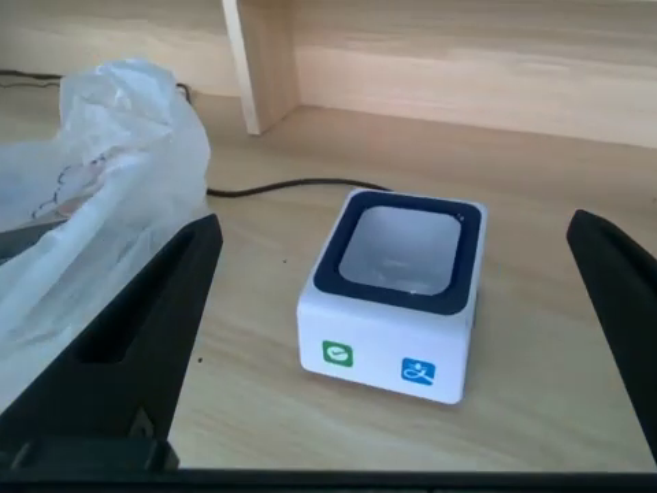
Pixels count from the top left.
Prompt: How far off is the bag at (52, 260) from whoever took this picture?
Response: 25.2 cm.

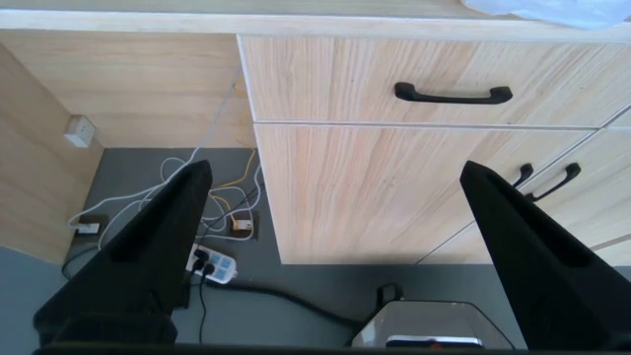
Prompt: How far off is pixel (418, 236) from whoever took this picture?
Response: 79.6 cm.

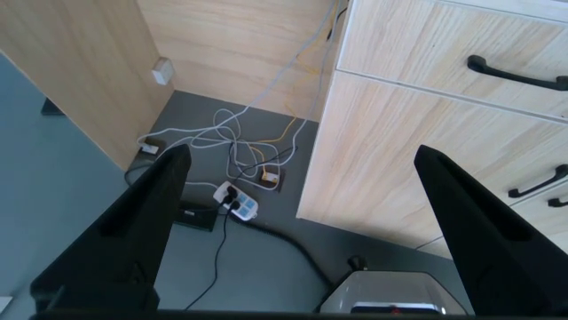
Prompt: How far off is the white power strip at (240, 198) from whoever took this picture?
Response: 107.8 cm.

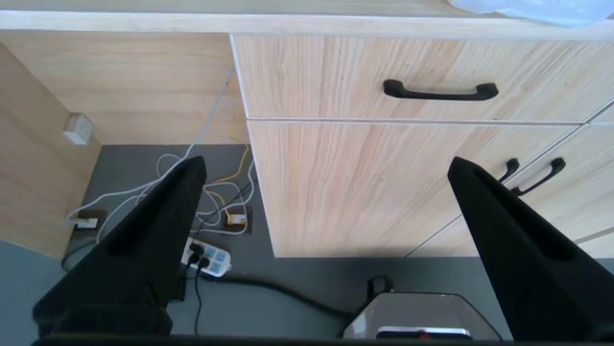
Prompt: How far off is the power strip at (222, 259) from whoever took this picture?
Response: 101.1 cm.

